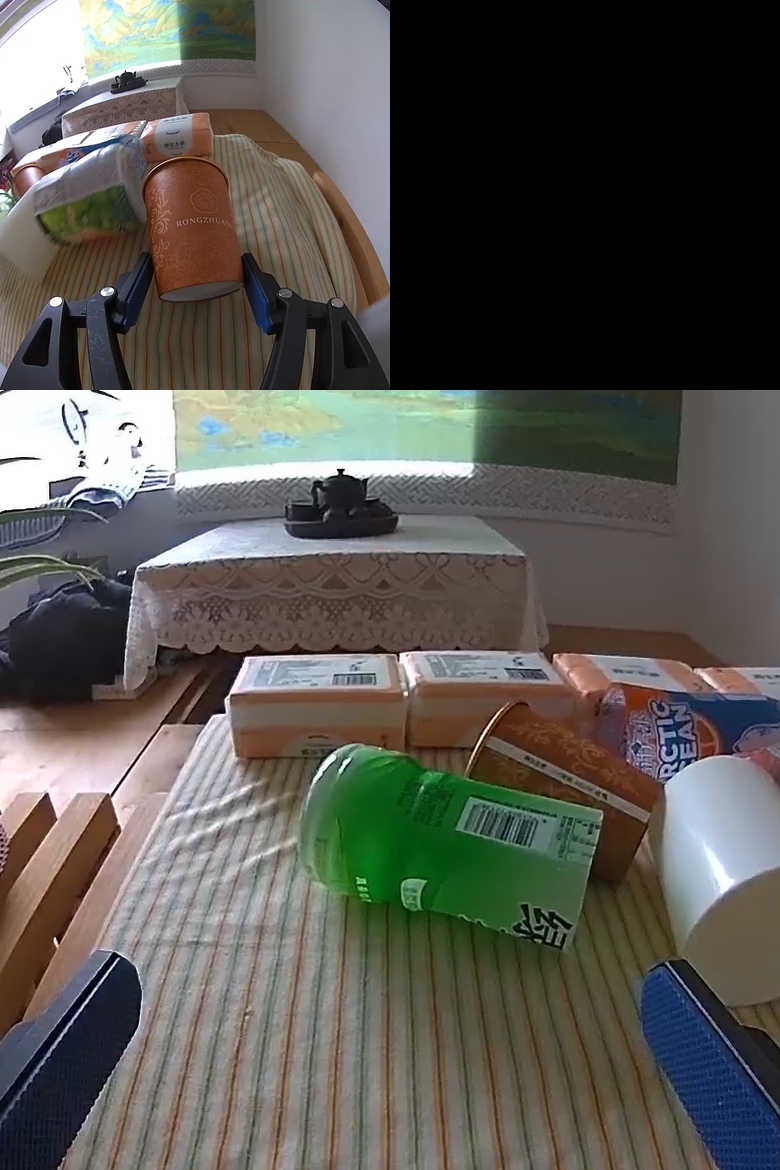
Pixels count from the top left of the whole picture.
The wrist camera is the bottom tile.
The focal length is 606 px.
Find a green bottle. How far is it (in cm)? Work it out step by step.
Position in the image: (449, 841)
Endpoints: (302, 805), (587, 884)
Apparent span = √((587 - 302)² + (884 - 805)²) = 296 px
Real span ≈ 11.5 cm
Distance = focal length · real span / apparent span = 606 · 11.5 / 296 = 23.5 cm
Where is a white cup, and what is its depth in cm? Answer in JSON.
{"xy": [749, 886], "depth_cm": 18.1}
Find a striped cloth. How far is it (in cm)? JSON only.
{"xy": [390, 1141], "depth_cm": 16.9}
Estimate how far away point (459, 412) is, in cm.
144.9
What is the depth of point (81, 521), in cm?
154.6
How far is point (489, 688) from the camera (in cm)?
38.2
